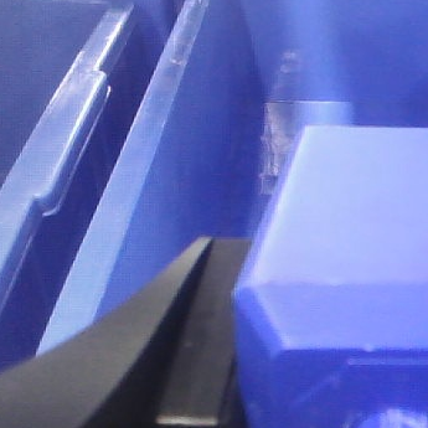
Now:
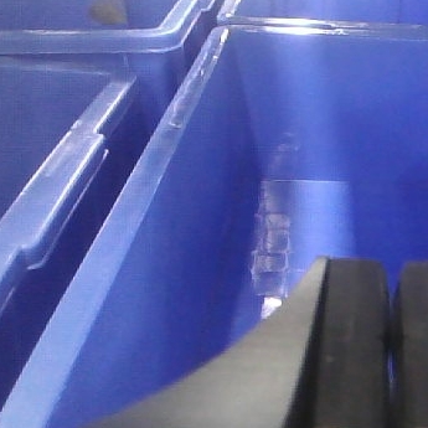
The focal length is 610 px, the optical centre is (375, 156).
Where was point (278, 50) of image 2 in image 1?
out of view
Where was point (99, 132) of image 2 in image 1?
[101, 69]
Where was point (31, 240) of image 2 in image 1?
[44, 188]
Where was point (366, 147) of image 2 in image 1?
[369, 67]
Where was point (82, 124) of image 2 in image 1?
[83, 61]
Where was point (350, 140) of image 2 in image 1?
[353, 61]
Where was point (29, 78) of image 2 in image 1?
[25, 9]
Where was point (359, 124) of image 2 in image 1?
[362, 45]
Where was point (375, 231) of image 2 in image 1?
hidden
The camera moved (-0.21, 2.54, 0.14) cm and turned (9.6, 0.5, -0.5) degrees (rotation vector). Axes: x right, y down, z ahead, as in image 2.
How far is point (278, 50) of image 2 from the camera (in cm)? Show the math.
Same point in image 1: out of view, so can't triangulate
Depth ≈ 61.2 cm
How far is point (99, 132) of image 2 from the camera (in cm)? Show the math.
Same point in image 1: (101, 69)
Lens distortion: small
Corrected for the turn = (101, 69) rotated by (-9.6, -0.5, 0.5) degrees = (98, 169)
Shift in y = 169 - 132 = 37 px
Pixels from centre = 169 - 156 = 13 px
Depth = (focal length * move down - pixels from centre * move ahead) / shift = (610 * 2.54 - 13 * 0.14) / 37 = (1549.4 - 1.82) / 37 = 1547.58 / 37 = 41.8 cm
